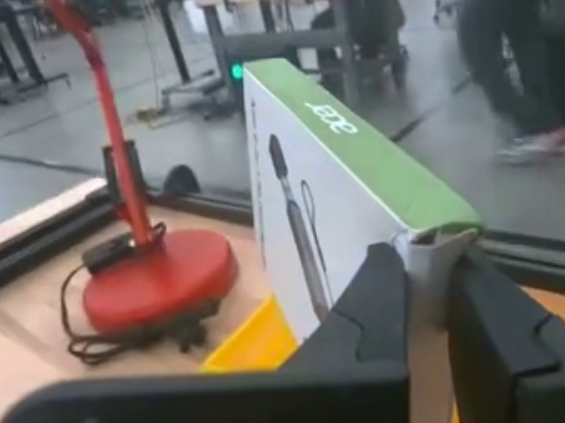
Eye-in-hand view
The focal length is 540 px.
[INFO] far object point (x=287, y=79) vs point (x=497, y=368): point (x=287, y=79)
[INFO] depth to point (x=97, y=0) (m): 4.80
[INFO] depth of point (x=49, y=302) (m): 0.63
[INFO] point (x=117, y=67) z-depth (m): 4.97
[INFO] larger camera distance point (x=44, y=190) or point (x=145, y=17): point (x=145, y=17)
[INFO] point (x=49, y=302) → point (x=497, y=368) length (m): 0.63
